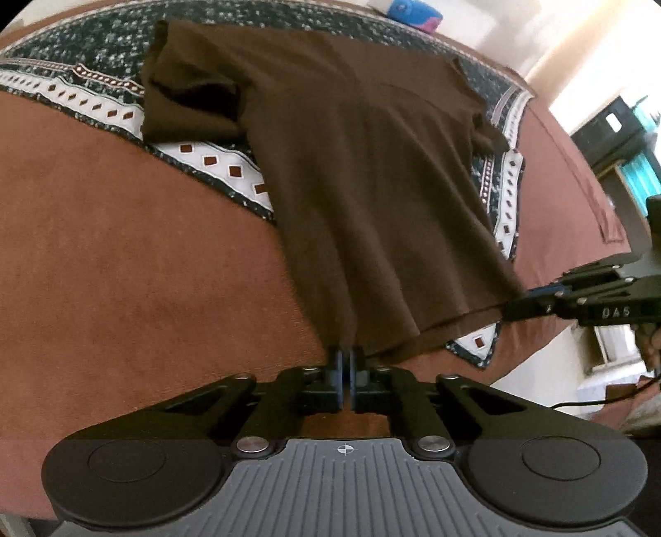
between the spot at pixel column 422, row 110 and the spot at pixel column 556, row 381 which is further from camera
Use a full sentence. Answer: Comparing how far the spot at pixel column 422, row 110 and the spot at pixel column 556, row 381 are from the camera, the farther is the spot at pixel column 556, row 381.
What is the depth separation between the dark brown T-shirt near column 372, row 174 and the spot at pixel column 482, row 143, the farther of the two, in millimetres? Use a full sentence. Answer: The extra depth of the spot at pixel column 482, row 143 over the dark brown T-shirt near column 372, row 174 is 95 mm.
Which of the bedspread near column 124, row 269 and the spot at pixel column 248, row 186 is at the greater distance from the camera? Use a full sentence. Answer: In this photo, of the bedspread near column 124, row 269 and the spot at pixel column 248, row 186, the more distant one is the spot at pixel column 248, row 186.
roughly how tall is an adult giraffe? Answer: about 4.5 to 5.5 metres
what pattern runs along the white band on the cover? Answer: a row of small dark red diamonds
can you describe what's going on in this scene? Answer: a dark brown t-shirt is spread out on a reddish-brown cover with a patterned border, and a black and grey gripper is at its lower edge. a second gripper is reaching in from the right, with part of a hand visible behind it. there's a blue and pink packet at the top and some teal and dark items off to the right.
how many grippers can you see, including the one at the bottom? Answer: two
